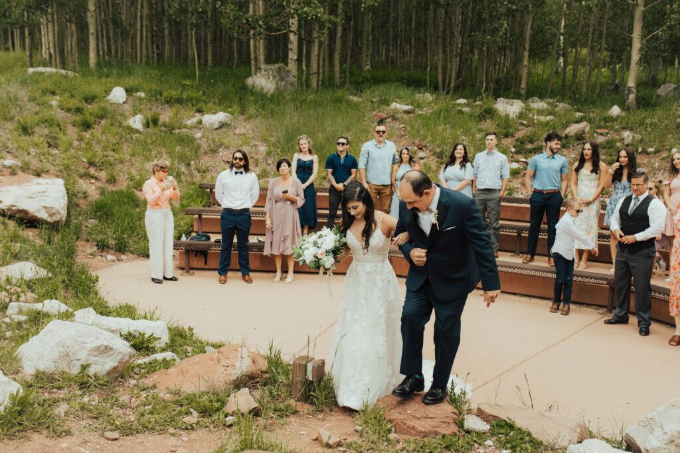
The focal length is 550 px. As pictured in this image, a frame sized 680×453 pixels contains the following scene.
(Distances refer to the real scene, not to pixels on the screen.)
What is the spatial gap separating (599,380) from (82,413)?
4.54m

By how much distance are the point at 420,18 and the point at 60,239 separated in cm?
2444

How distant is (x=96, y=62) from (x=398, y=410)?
2208 cm

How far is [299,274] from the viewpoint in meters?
9.38

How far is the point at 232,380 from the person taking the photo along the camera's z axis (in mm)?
4578

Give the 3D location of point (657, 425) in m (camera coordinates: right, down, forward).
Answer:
(2.08, 1.31, 3.62)

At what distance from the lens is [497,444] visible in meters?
3.88

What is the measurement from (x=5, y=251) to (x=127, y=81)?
31.4 feet

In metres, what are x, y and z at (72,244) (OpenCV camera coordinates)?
(-4.56, 0.31, 9.42)

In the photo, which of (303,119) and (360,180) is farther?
(303,119)

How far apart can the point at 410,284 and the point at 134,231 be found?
7640 mm

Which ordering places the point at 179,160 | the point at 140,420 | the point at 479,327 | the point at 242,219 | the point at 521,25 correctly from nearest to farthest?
the point at 140,420 → the point at 479,327 → the point at 242,219 → the point at 179,160 → the point at 521,25

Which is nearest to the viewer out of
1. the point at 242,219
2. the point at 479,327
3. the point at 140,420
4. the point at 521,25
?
the point at 140,420

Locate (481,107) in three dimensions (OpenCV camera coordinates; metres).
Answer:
(4.26, -3.57, 16.61)

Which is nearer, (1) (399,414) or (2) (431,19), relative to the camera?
(1) (399,414)

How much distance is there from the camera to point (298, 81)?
21578 mm

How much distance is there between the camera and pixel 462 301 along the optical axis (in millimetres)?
4395

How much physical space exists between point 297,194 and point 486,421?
541 cm

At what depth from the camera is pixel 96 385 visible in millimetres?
4551

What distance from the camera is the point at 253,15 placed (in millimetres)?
17203

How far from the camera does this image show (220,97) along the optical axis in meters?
16.5

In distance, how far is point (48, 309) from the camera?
598 cm

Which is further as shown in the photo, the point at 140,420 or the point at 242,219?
the point at 242,219
